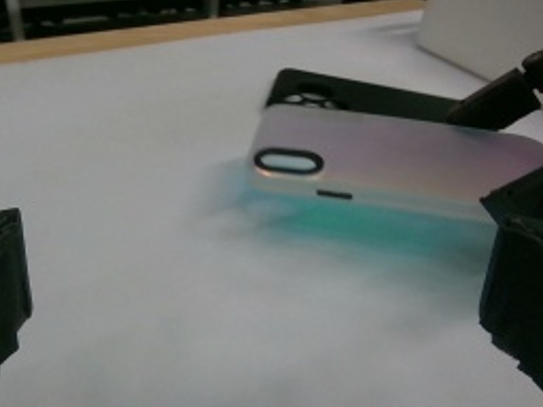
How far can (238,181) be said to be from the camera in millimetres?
280

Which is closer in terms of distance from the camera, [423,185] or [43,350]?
[43,350]

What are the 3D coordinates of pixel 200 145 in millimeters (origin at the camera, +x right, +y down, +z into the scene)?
(-48, -39, 303)

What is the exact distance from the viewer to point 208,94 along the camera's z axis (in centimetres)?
36.1

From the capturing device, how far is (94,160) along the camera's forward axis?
0.899 feet

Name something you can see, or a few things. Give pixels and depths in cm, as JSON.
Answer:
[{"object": "white block", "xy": [505, 1], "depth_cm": 41.6}, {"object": "case", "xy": [397, 160], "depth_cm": 23.6}]

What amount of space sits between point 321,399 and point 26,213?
0.172m

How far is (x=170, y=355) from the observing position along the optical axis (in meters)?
0.183

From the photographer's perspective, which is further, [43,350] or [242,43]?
[242,43]

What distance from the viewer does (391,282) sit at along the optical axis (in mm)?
236

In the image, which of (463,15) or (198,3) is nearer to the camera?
(463,15)

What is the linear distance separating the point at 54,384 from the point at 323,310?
0.119m

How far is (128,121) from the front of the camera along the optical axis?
1.030 ft

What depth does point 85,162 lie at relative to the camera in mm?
271

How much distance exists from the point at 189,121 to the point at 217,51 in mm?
132

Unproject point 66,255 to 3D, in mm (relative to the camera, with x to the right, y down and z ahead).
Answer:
(-100, 25, 213)

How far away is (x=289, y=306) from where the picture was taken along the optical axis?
0.214 meters

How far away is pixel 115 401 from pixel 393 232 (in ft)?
0.558
